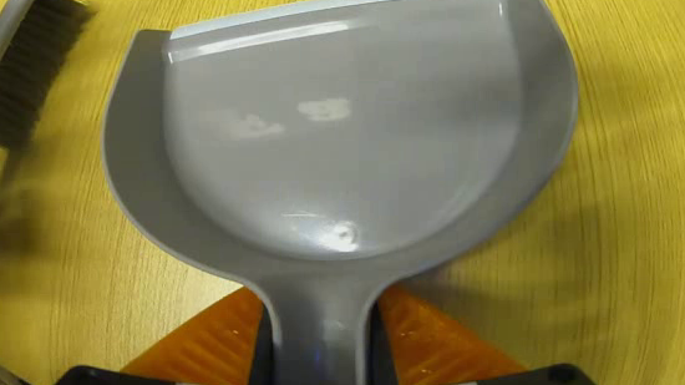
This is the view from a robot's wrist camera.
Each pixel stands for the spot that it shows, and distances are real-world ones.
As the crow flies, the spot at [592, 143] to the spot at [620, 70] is 5.5 cm.
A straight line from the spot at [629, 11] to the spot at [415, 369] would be 24.1 cm long.
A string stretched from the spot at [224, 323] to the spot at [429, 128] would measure 12.1 cm.
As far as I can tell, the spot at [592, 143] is 16.1 cm from the camera.
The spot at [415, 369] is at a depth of 9.7 cm.
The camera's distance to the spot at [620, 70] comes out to 16.5 cm.
